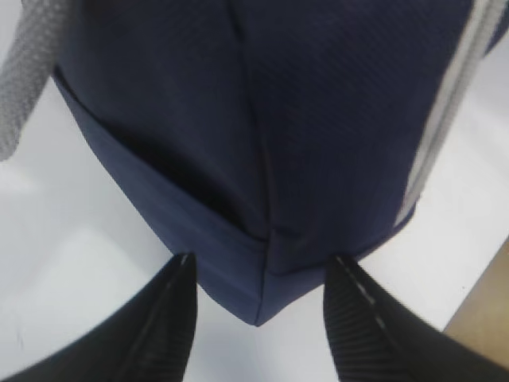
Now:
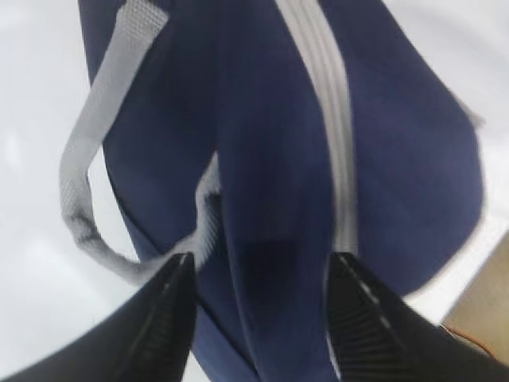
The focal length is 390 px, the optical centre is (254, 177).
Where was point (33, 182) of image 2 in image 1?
out of view
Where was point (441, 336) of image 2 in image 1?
on the gripper
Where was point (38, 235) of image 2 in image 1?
out of view
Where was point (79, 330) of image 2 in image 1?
[8, 337]
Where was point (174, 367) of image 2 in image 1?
on the gripper
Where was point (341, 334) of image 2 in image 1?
on the gripper
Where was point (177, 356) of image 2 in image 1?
on the gripper
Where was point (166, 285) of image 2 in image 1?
on the gripper
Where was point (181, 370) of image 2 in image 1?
on the gripper
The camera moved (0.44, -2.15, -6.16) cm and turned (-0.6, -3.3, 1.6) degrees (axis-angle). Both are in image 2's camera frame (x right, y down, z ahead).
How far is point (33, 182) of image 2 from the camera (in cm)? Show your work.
Match in image 1: out of view, so can't triangulate
Depth by eye ≈ 33.8 cm
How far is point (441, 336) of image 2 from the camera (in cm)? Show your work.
Match in image 1: it moves with the camera, so can't triangulate
Depth by eye ≈ 7.5 cm
